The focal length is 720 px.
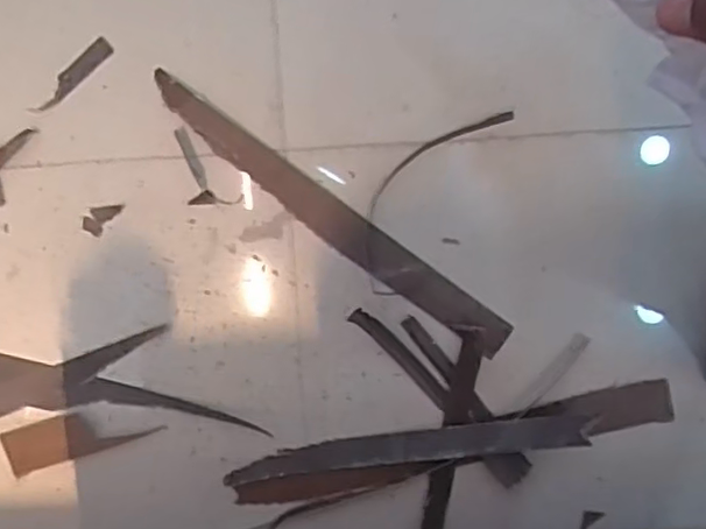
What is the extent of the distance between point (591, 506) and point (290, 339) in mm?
347

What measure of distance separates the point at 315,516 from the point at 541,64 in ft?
1.59

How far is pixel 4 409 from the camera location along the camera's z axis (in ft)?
2.36

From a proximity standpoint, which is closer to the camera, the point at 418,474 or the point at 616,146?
the point at 616,146

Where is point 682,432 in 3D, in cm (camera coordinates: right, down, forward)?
(32.3, 16.5, 70.4)

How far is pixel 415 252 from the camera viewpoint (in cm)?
68.4

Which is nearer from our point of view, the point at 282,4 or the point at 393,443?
the point at 282,4

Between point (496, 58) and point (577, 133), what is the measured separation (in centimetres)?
10.0

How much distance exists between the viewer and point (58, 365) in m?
0.71

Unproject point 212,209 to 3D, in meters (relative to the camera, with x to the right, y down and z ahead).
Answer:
(-0.133, -0.052, 0.679)

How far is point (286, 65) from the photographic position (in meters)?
0.66

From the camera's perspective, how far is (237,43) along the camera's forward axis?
653mm

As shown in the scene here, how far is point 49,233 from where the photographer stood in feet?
2.27

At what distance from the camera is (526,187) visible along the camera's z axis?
67.2 cm

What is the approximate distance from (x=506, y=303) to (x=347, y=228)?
17.0 centimetres

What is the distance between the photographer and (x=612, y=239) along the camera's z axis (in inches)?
26.69

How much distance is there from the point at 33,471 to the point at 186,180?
341mm

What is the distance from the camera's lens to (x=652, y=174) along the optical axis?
0.67 metres

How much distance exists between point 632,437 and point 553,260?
0.639 feet

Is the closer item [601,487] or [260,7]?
[260,7]

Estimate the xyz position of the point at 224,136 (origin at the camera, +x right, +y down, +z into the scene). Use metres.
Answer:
(-0.119, -0.118, 0.666)
